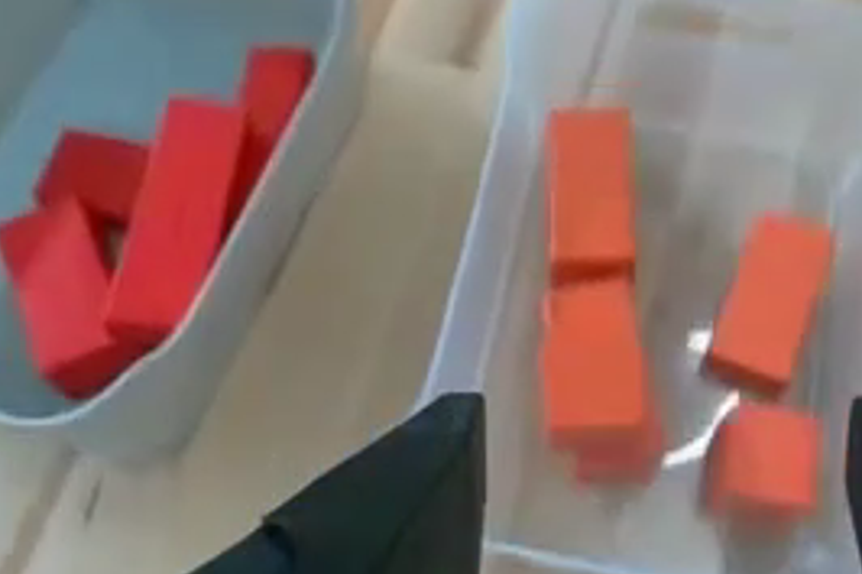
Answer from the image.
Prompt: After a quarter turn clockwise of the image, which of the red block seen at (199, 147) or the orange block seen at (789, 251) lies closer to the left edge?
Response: the orange block

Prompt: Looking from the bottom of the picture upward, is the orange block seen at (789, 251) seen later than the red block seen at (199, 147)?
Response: no

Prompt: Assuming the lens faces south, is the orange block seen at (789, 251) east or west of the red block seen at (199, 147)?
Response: west

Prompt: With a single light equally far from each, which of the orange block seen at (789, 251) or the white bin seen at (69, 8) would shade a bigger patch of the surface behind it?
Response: the white bin

